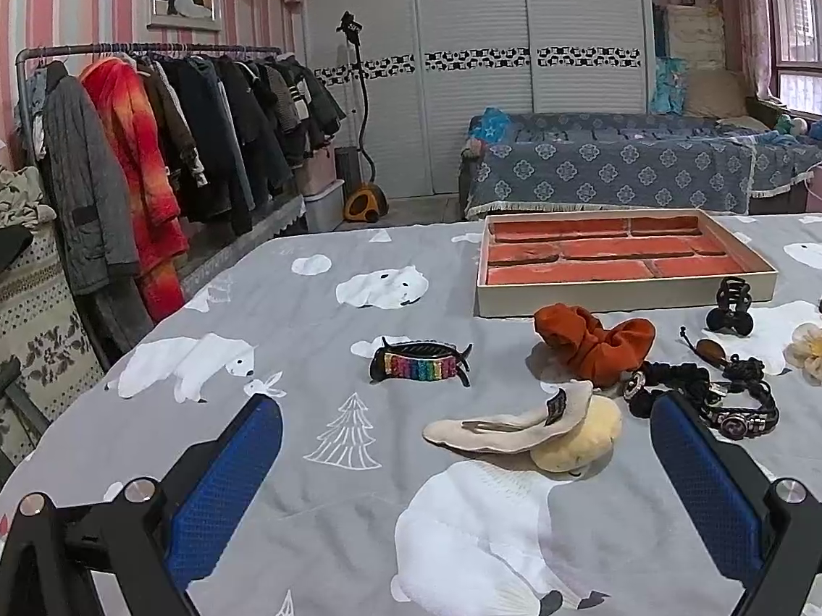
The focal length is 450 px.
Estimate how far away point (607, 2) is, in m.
3.106
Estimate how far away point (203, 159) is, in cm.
147.3
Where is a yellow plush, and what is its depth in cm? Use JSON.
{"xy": [586, 437], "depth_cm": 23.9}
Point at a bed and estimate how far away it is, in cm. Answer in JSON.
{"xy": [609, 159], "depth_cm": 173.9}
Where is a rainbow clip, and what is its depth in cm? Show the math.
Location: (421, 365)
Endpoints: (371, 360), (469, 365)
Apparent span = √((469 - 371)² + (365 - 360)²) = 98 px
Physical span ≈ 8.0 cm
Depth = focal length · physical span / apparent span = 450 · 8.0 / 98 = 36.7 cm
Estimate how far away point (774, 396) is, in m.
0.276
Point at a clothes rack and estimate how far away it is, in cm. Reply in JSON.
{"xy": [174, 137], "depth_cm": 123.7}
